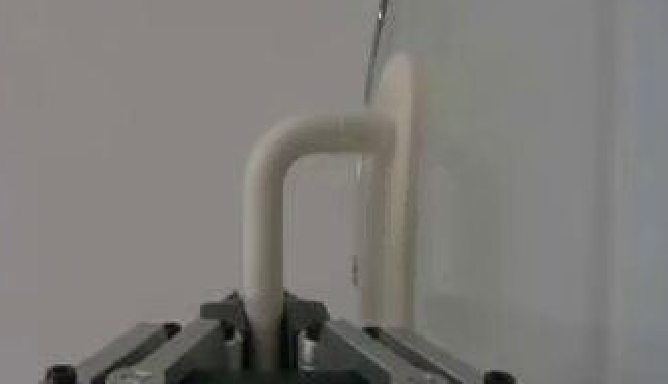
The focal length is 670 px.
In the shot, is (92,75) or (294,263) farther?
(294,263)

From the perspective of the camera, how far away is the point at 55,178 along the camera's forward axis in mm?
559

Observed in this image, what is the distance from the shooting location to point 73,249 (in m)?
0.57

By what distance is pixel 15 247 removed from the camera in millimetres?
566

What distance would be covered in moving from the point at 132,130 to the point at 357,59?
204 mm

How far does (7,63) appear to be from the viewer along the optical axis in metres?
0.54

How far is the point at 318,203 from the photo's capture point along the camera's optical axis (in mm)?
593

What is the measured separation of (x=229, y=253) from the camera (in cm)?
59.1

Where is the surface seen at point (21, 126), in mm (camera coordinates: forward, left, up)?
(548, 273, 57)

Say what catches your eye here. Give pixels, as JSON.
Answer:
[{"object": "glass", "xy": [640, 132]}]

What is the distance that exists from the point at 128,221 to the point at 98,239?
32 mm

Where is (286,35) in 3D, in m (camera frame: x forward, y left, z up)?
(0.562, 0.041, 0.134)

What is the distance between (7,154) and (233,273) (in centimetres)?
22.7

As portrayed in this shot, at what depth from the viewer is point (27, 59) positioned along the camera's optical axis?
53.8 cm

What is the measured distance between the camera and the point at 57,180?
1.837ft

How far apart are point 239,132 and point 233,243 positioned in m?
0.10
